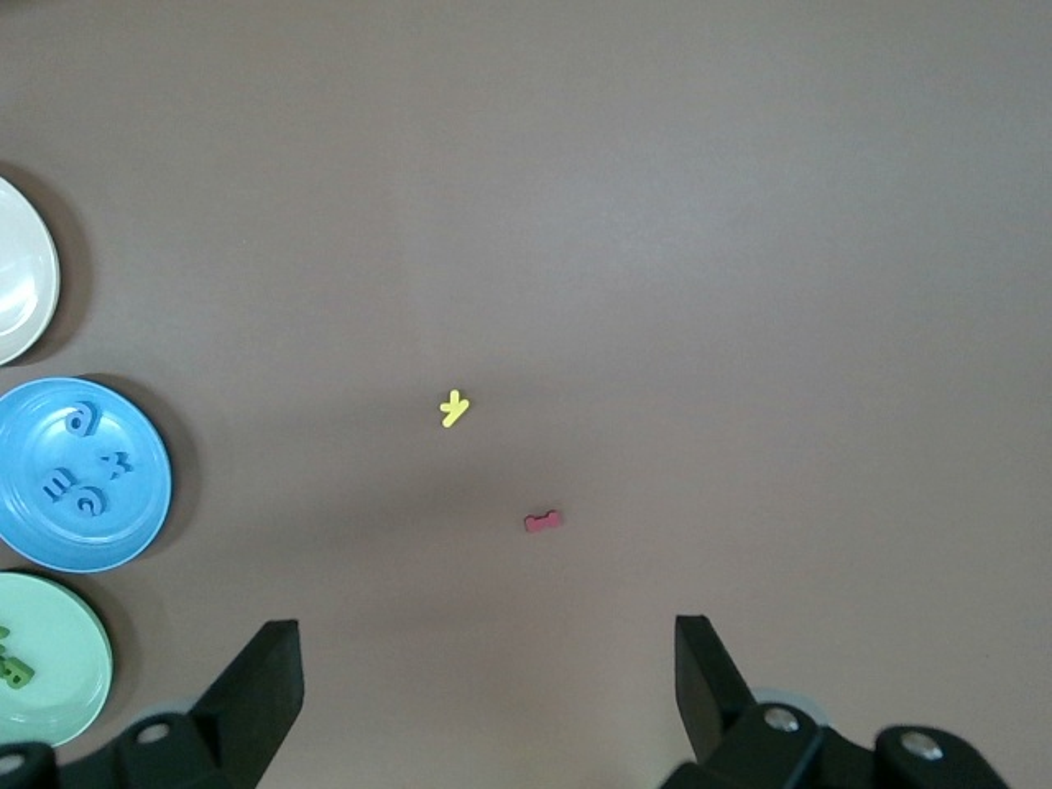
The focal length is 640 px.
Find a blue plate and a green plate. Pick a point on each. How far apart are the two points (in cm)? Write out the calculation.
Blue plate: pixel (86, 472), depth ≈ 63.5 cm
Green plate: pixel (56, 658), depth ≈ 66.7 cm
Gap in the image plane ≈ 20.7 cm
Depth gap = 66.7 − 63.5 = 3.2 cm
Distance = √(gap in the image plane² + depth gap²) = √(20.7² + 3.2²) = 20.9 cm
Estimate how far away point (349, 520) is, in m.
0.65
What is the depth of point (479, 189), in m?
0.59
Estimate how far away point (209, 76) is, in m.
0.58
